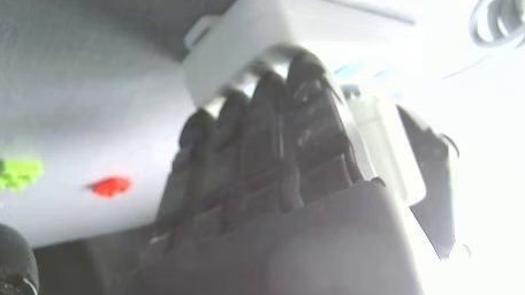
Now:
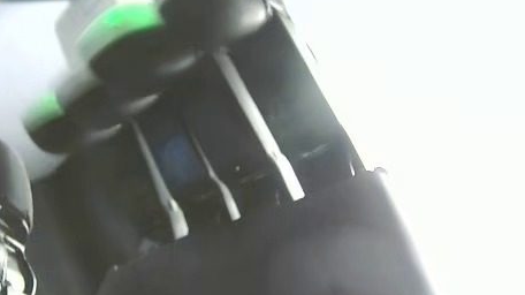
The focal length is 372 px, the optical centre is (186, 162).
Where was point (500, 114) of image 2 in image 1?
out of view
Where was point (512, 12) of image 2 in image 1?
out of view
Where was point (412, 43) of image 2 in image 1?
out of view
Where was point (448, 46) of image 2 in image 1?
out of view
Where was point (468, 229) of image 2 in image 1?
out of view
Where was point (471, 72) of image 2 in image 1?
out of view
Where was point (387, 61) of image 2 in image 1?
out of view
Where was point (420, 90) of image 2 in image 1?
out of view
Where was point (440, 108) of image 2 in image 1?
out of view
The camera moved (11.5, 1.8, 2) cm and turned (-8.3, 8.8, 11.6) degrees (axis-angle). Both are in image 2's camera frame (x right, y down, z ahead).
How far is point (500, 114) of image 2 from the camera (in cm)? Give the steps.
Match in image 1: out of view, so can't triangulate
Depth by eye ≈ 58.6 cm
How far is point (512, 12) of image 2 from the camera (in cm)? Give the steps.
Match in image 1: out of view, so can't triangulate
Depth by eye ≈ 50.6 cm
